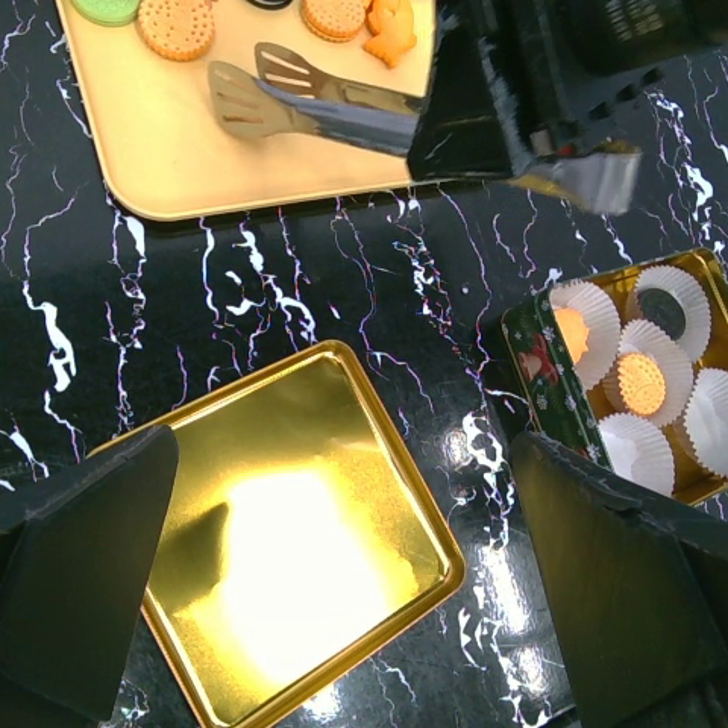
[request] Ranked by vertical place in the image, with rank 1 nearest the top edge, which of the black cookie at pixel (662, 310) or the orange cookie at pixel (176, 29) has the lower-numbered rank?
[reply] The orange cookie.
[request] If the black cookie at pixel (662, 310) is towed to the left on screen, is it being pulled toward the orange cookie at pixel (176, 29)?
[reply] Yes.
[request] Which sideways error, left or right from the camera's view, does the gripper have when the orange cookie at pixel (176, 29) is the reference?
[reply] Right.
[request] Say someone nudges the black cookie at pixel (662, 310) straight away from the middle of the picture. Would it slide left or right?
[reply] Right.
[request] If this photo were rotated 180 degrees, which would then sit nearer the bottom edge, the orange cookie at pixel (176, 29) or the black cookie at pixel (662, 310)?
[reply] The orange cookie.
